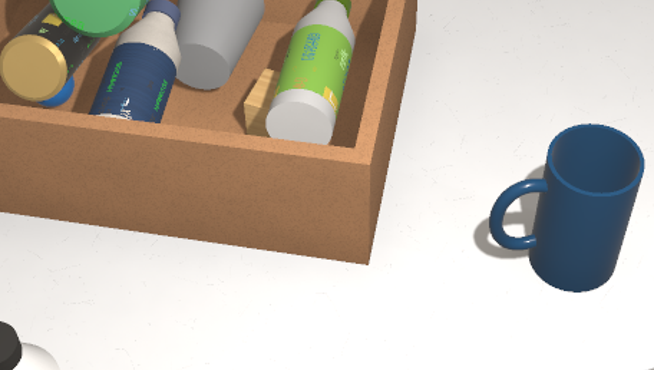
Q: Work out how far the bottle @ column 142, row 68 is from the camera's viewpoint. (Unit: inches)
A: 36.0 in
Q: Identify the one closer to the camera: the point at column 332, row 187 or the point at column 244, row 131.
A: The point at column 332, row 187
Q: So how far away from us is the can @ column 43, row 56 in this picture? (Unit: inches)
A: 35.1 in
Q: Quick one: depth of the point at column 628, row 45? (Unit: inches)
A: 41.3 in
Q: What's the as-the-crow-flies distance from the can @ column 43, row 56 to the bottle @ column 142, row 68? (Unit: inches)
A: 3.0 in
